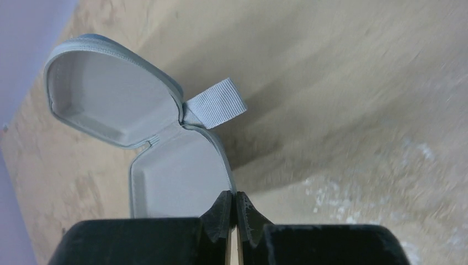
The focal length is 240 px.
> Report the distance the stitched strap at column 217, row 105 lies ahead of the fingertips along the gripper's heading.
35 mm
